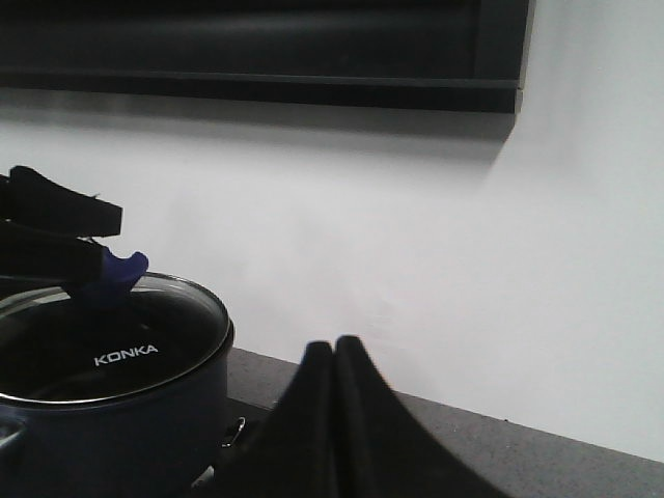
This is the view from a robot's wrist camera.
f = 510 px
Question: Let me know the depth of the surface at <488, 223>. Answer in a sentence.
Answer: Along the camera's viewing axis, the surface at <488, 223> is 47.9 centimetres out.

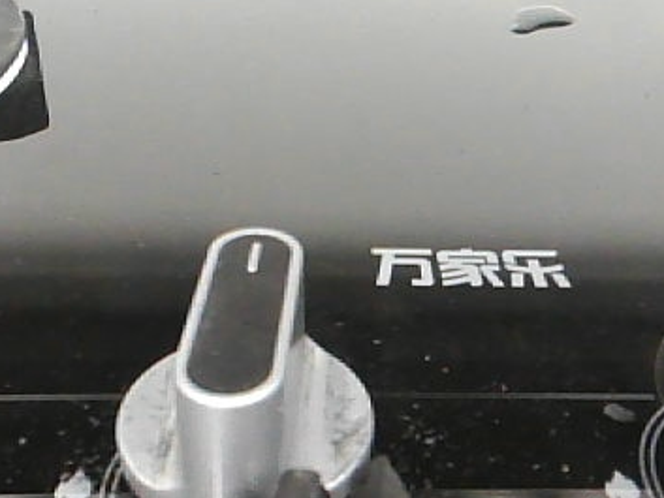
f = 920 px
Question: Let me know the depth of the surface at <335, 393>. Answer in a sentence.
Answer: Along the camera's viewing axis, the surface at <335, 393> is 15.9 centimetres out.

